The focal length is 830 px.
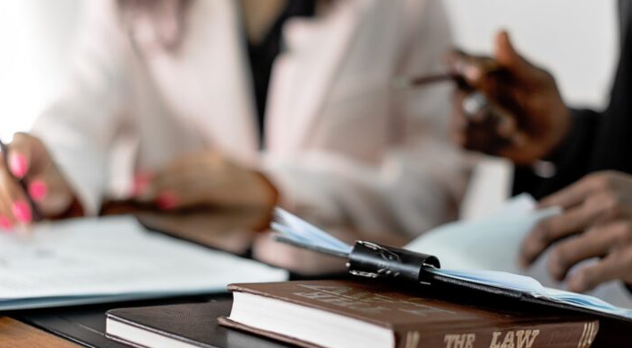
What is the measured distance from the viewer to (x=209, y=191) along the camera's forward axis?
1.49m

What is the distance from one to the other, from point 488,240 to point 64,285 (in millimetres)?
362

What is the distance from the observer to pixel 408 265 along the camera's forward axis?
484 mm

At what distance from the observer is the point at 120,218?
103 cm

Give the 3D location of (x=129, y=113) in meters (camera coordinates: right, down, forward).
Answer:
(-0.41, -0.13, 1.84)

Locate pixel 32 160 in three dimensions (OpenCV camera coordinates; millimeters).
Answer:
(-366, -17, 1071)

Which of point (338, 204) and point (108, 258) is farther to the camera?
point (338, 204)

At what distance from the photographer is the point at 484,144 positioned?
101cm

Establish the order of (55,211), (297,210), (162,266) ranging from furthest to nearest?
(297,210)
(55,211)
(162,266)

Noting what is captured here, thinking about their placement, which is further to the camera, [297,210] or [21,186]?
[297,210]

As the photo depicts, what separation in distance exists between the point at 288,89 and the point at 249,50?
0.51 ft

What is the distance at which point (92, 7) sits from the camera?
1.85m

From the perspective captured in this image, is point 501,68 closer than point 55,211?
Yes

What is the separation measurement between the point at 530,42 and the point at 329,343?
159 centimetres

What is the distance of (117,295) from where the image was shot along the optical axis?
0.63m

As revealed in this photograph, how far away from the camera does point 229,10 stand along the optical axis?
5.78 feet

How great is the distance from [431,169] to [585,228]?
3.38 ft

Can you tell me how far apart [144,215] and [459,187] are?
2.18 ft

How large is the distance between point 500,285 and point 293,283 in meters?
0.12

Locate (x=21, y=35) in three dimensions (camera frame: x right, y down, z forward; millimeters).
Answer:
(-937, -439, 2633)

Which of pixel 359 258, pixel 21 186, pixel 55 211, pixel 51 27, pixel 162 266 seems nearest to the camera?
pixel 359 258

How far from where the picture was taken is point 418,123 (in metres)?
1.74

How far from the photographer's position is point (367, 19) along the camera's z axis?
5.70 ft
